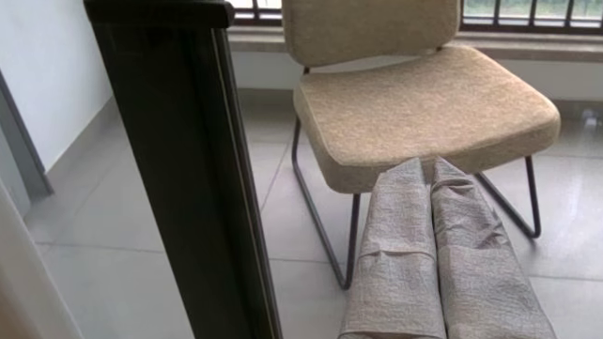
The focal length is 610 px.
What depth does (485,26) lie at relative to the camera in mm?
2240

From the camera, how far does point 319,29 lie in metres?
1.751

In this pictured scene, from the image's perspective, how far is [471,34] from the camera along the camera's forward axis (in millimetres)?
2204

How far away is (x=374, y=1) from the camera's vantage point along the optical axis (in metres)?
1.747

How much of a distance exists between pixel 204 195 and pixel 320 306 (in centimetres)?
101.7

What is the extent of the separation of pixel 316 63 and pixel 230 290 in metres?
1.154

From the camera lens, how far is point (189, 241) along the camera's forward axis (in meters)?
0.699

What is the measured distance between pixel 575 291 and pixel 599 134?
71.0 cm

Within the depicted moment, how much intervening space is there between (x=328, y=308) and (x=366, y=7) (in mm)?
836

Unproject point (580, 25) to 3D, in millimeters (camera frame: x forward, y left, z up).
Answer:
(2130, -993, 510)

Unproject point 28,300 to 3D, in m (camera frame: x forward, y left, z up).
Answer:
(0.547, 0.230, -0.114)

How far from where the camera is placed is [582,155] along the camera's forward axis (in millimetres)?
1956

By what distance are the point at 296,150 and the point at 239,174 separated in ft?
4.705

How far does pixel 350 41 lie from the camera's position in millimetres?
1787

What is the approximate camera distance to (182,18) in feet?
1.588

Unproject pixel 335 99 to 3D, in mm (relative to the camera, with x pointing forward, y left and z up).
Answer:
(1670, -96, 183)

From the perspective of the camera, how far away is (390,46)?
1824 millimetres

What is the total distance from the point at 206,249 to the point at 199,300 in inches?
3.48
